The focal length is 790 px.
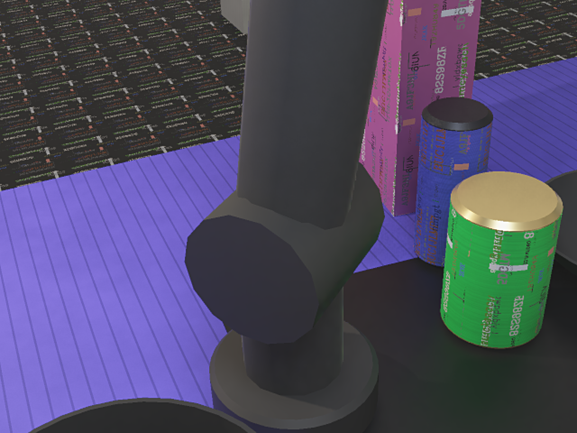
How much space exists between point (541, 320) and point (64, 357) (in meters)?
0.353

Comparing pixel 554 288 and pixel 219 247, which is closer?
pixel 219 247

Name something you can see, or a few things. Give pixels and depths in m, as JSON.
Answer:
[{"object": "can", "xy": [445, 166], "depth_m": 0.606}]

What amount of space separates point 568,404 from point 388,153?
0.274m

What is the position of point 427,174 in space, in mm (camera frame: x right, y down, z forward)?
(108, -33, 621)

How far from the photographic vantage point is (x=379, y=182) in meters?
0.752

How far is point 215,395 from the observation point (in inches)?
20.10

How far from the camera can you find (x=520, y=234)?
0.520m

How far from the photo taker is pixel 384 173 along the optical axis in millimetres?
734

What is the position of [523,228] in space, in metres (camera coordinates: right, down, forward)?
(0.152, 0.008, 0.519)

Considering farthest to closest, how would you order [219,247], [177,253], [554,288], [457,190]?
[177,253] > [554,288] > [457,190] > [219,247]

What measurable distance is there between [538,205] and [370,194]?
0.437 ft

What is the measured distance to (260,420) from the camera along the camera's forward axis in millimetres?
487

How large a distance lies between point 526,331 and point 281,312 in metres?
0.220

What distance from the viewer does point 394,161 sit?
2.315 ft

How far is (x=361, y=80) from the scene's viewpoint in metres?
0.386

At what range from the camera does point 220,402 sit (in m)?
0.506

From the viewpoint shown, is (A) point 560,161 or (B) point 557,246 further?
(A) point 560,161
